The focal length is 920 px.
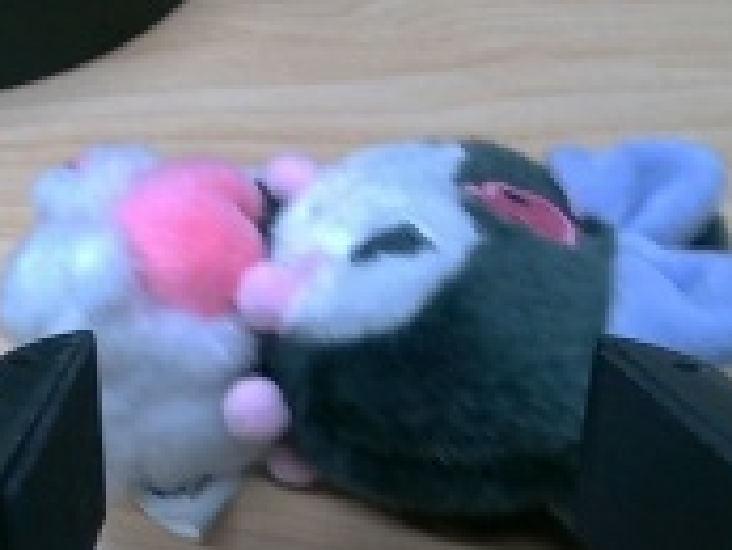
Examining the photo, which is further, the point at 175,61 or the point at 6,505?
the point at 175,61

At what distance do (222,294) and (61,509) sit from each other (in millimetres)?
59

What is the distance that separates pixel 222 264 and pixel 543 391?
0.167 feet

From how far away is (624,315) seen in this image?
127 mm

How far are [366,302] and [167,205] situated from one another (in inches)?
1.33

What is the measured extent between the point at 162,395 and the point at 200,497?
0.022m

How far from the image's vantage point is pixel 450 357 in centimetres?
13.3

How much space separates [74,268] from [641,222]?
0.305ft

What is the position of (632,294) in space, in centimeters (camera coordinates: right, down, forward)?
(3.5, 0.3, 12.9)

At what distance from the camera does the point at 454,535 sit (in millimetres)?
157

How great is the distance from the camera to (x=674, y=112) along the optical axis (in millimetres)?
234

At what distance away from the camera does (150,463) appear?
0.453 ft

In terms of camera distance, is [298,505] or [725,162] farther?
[725,162]

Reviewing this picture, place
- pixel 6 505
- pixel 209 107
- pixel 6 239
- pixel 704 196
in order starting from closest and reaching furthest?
pixel 6 505 → pixel 704 196 → pixel 6 239 → pixel 209 107

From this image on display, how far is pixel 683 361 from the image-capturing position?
0.101 metres

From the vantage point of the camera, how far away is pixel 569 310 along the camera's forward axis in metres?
0.127

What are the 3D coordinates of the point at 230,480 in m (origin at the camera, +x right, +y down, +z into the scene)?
(-0.023, 0.034, 0.150)

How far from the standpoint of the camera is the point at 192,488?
5.75 inches

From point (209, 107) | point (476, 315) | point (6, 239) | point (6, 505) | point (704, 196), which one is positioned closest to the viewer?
point (6, 505)

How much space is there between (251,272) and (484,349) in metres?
0.037

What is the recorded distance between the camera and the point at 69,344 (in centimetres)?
9.9

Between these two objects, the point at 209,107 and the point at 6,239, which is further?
the point at 209,107

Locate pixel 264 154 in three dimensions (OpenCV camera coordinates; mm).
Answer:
(-25, -29, 228)
